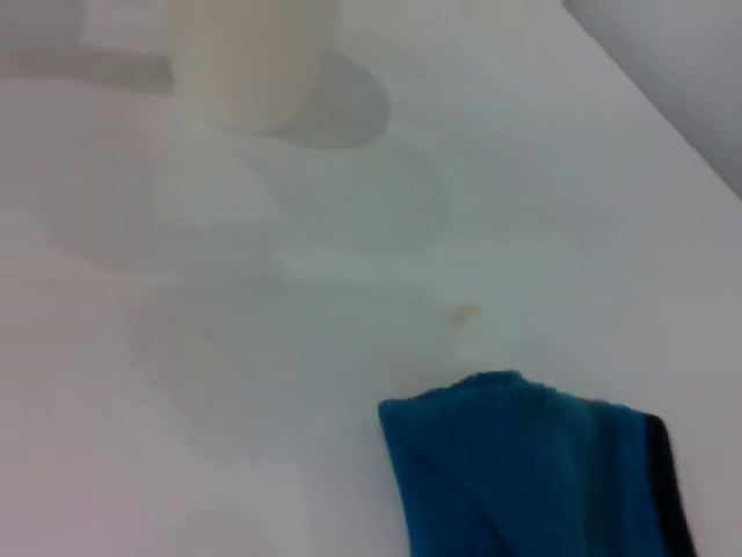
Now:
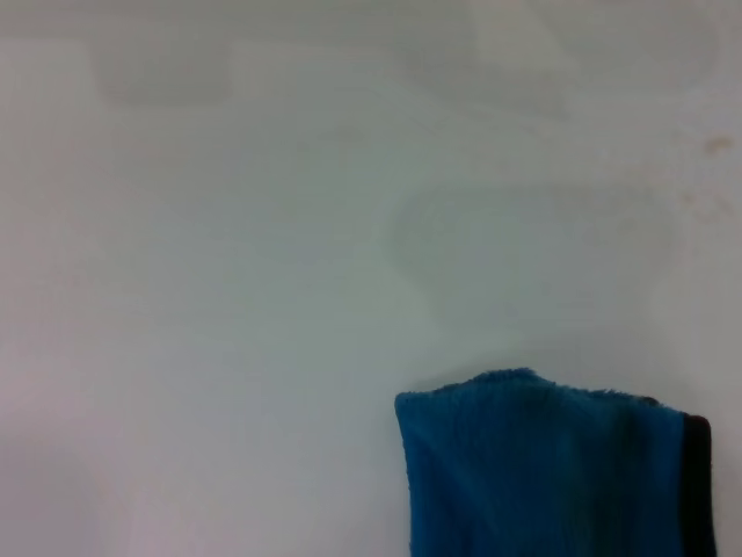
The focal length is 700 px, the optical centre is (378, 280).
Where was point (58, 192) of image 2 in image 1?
out of view
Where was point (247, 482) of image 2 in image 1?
out of view
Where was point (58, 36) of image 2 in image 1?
out of view
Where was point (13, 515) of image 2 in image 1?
out of view
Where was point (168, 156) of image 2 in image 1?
out of view
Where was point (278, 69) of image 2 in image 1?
out of view
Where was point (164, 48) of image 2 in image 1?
out of view
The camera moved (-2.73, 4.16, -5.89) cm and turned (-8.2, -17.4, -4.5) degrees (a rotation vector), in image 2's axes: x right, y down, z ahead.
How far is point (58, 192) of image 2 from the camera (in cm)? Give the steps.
Match in image 1: out of view, so can't triangulate
Depth ≈ 25.5 cm
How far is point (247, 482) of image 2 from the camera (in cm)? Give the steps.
Match in image 1: out of view, so can't triangulate
Depth ≈ 22.0 cm
